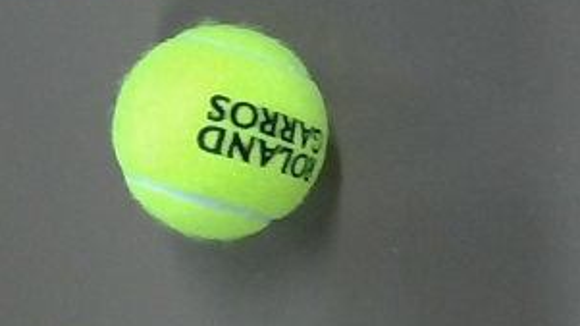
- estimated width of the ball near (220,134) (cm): 6.2
